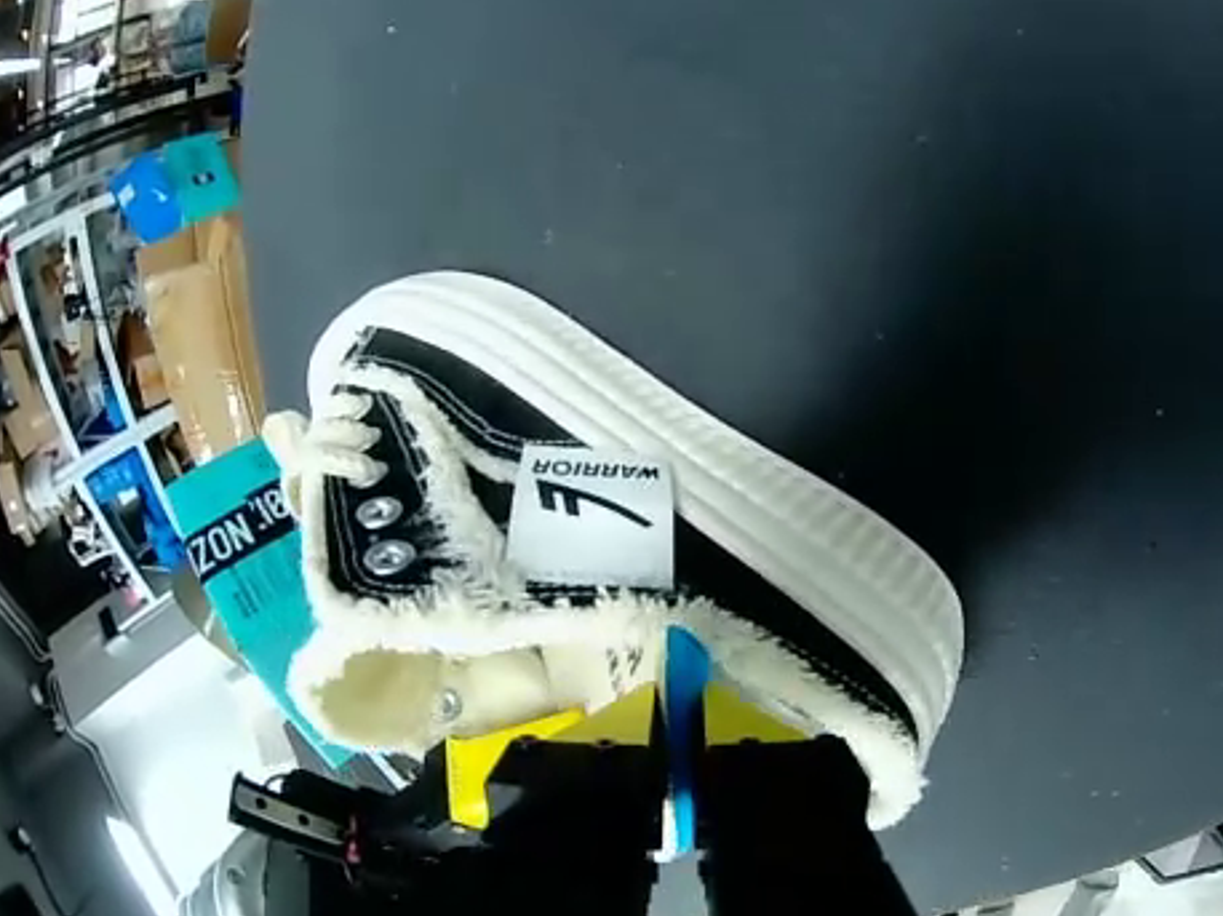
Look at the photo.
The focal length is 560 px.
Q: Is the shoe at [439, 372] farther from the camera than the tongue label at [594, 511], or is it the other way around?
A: the shoe
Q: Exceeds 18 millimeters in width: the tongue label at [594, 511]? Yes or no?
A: yes
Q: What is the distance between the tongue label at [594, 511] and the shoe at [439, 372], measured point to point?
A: around 7.3 centimeters
